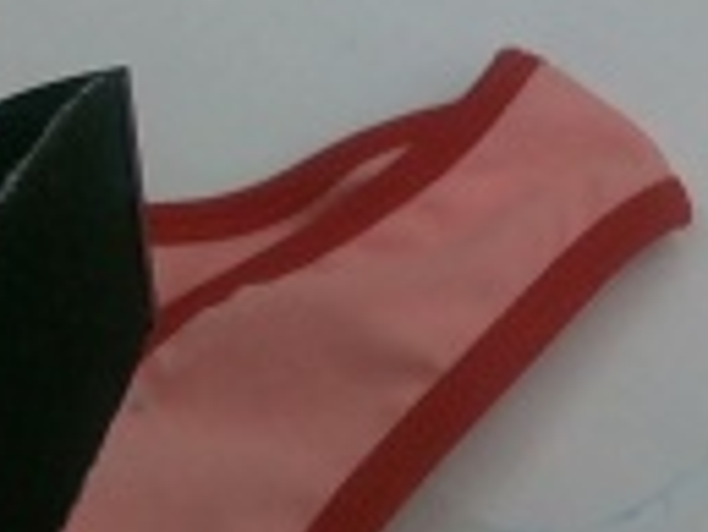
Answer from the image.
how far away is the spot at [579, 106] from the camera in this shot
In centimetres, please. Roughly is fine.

23 centimetres

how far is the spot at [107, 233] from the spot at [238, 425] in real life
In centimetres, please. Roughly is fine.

11 centimetres

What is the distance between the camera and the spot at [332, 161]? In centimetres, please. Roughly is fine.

24 centimetres

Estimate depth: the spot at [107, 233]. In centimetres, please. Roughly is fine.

10 centimetres

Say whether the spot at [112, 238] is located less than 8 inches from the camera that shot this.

yes

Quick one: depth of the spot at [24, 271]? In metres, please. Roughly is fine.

0.09 metres

